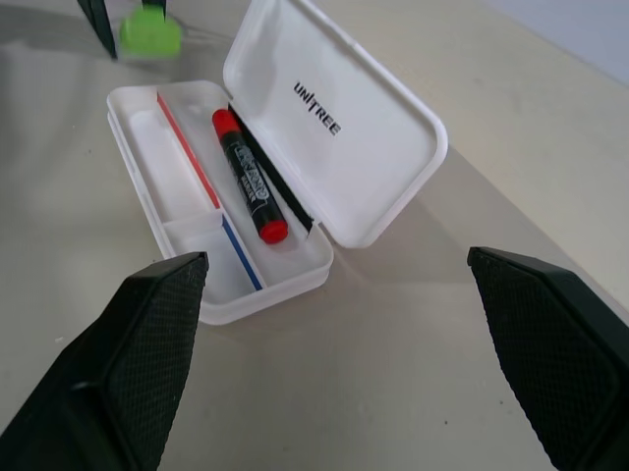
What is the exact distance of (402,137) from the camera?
20.5cm

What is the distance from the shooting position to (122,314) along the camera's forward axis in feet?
0.217

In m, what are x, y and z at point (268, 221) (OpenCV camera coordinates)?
(-0.024, -0.008, 0.229)

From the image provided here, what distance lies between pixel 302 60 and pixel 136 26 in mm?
134

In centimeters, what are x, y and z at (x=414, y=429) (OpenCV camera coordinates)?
(4.9, 9.1, 18.0)

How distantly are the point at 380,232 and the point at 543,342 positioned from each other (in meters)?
0.146

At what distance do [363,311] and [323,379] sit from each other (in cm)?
4.7

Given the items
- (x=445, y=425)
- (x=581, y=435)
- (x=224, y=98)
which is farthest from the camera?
(x=224, y=98)

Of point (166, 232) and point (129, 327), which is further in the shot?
point (166, 232)

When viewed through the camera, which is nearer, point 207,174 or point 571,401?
point 571,401

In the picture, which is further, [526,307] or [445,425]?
[445,425]

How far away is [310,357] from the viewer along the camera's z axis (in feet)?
0.642

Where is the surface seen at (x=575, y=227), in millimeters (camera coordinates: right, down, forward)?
(207, -6, 299)

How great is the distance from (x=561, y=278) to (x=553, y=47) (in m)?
0.662

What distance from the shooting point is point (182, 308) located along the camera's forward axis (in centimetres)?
8.3

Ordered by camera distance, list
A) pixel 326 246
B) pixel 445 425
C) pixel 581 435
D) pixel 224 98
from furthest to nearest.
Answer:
pixel 224 98 > pixel 326 246 > pixel 445 425 > pixel 581 435

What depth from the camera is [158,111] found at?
29.8 cm

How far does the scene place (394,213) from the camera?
0.207 m

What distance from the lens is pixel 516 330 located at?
8.0 centimetres

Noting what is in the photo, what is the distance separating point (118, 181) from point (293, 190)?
113 mm

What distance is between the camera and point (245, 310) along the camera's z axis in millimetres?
198

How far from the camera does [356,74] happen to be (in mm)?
220

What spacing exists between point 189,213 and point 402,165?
0.131 metres
